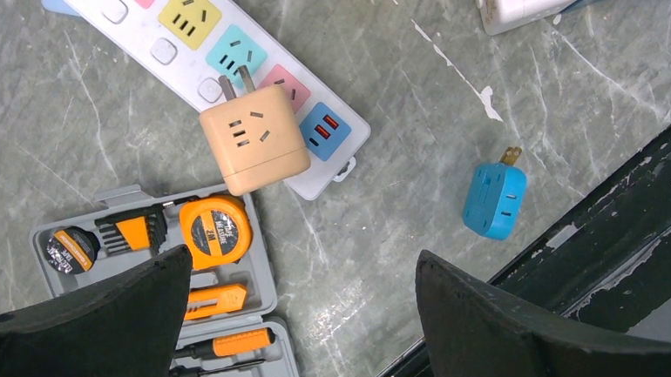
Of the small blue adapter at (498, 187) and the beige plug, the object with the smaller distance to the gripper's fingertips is the beige plug.
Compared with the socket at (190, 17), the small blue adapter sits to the right in the photo.
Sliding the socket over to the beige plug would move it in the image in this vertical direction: down.
